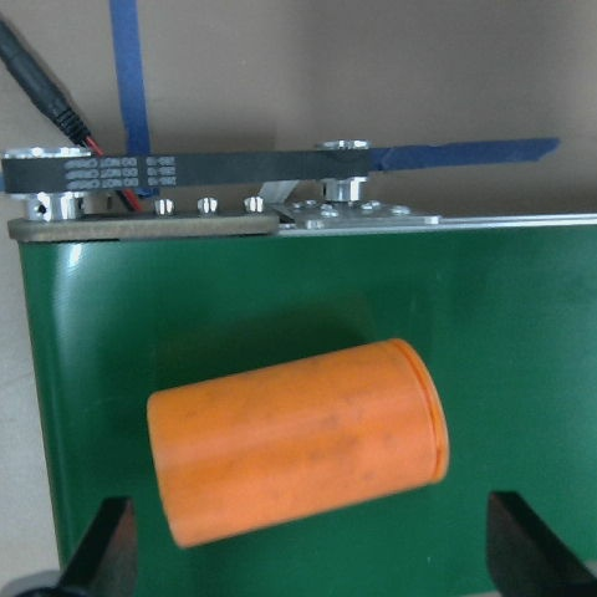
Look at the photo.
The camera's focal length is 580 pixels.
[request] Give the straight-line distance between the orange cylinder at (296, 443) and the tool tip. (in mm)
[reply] 18 millimeters
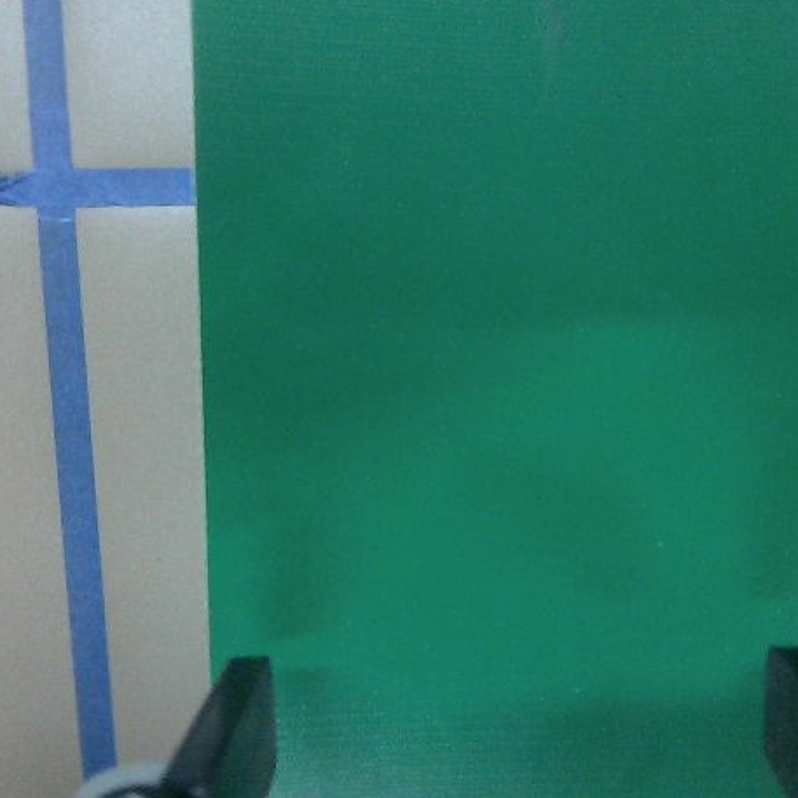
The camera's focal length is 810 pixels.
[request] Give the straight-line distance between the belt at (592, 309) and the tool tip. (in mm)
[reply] 72 millimeters
